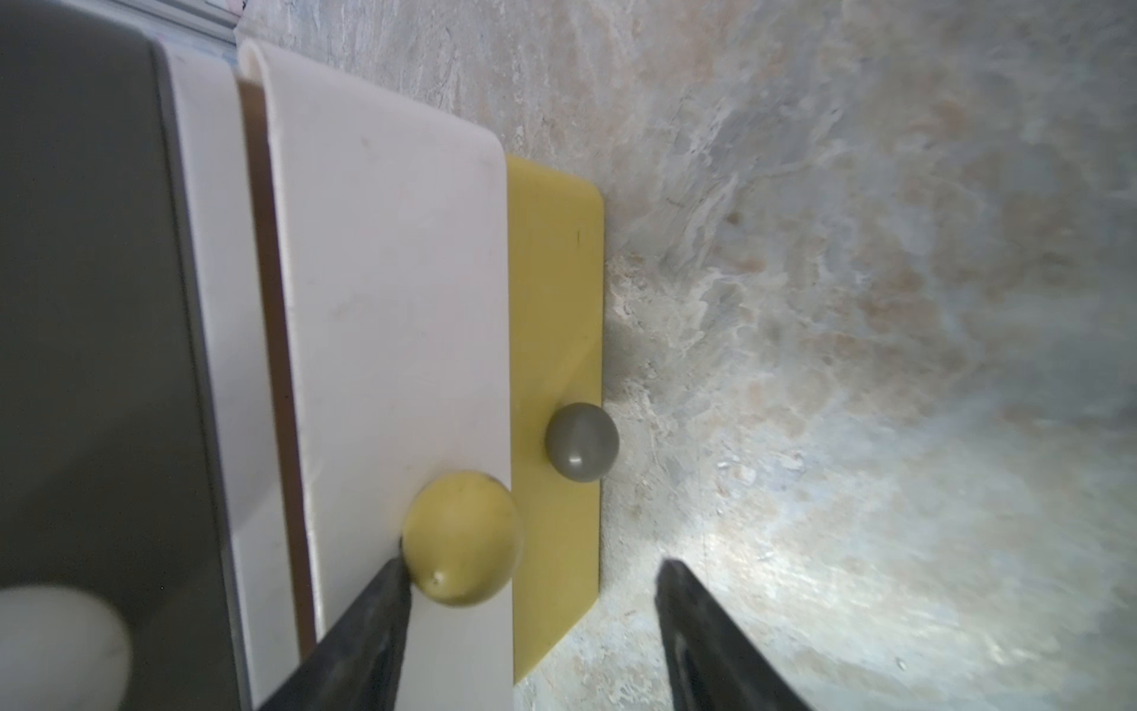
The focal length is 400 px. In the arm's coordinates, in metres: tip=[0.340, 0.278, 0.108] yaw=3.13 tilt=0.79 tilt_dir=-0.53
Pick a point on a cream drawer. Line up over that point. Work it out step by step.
Cream drawer: pixel (393, 307)
Spot straight below the gripper: (696, 469)
Error right in the picture ≈ -0.026 m
Error up in the picture ≈ 0.061 m
Picture right, in the arm's axes = (cos(yaw), sin(yaw)) = (cos(3.13), sin(3.13)) = (-1.000, 0.012)
Picture up, in the arm's axes = (-sin(yaw), cos(yaw)) = (-0.012, -1.000)
Move = error right × picture right + error up × picture up = -0.026 × (-1.000, 0.012) + 0.061 × (-0.012, -1.000) = (0.025, -0.061) m
Target = tip + move = (0.340, 0.278) + (0.025, -0.061) = (0.365, 0.217) m
Distance to move = √(0.025² + (-0.061)²) = 0.066 m
Already lined up (within 0.02 m)? 0.066 ≥ 0.02, so no
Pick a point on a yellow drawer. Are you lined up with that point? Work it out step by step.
Yellow drawer: pixel (553, 278)
Spot straight below the gripper: (696, 469)
Error right in the picture ≈ -0.038 m
Error up in the picture ≈ 0.072 m
Picture right, in the arm's axes = (cos(yaw), sin(yaw)) = (cos(3.13), sin(3.13)) = (-1.000, 0.012)
Picture up, in the arm's axes = (-sin(yaw), cos(yaw)) = (-0.012, -1.000)
Move = error right × picture right + error up × picture up = -0.038 × (-1.000, 0.012) + 0.072 × (-0.012, -1.000) = (0.037, -0.072) m
Target = tip + move = (0.340, 0.278) + (0.037, -0.072) = (0.377, 0.206) m
Distance to move = √(0.037² + (-0.072)²) = 0.081 m
Lined up (within 0.02 m)? 0.081 ≥ 0.02, so no
